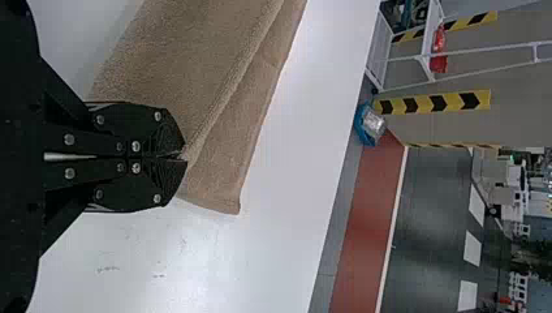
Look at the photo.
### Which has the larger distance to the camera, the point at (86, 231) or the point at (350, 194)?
The point at (350, 194)

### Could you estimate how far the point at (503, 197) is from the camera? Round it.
21 ft

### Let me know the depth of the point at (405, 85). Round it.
7 ft

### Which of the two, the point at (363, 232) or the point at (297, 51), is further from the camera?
The point at (363, 232)

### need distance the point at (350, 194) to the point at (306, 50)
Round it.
6 ft

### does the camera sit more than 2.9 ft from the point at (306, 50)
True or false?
False

